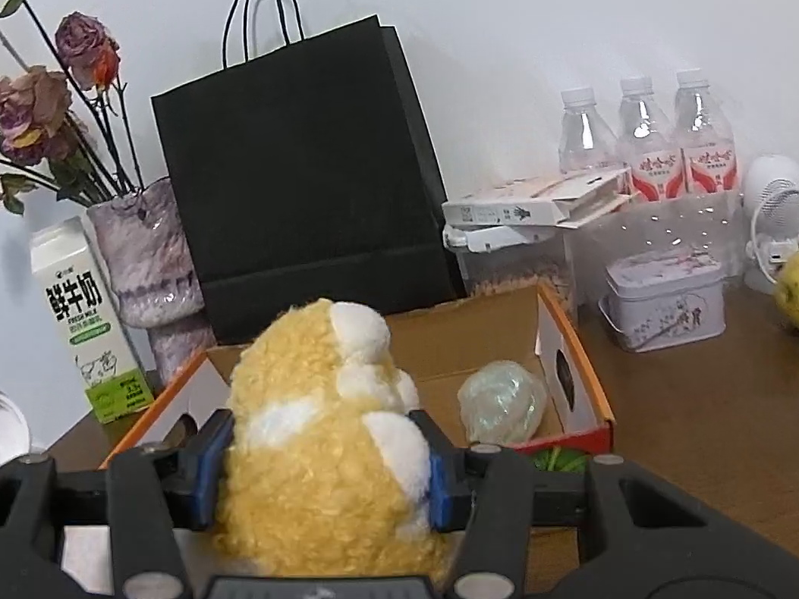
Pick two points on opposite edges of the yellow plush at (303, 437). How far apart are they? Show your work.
Actual size ≈ 3.8 cm
Endpoints: (233, 437), (423, 439)
Size in pixels = √((423 − 233)² + (439 − 437)²) = 190 px
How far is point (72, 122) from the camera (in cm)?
53.3
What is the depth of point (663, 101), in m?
0.464
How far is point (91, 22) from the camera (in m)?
0.438
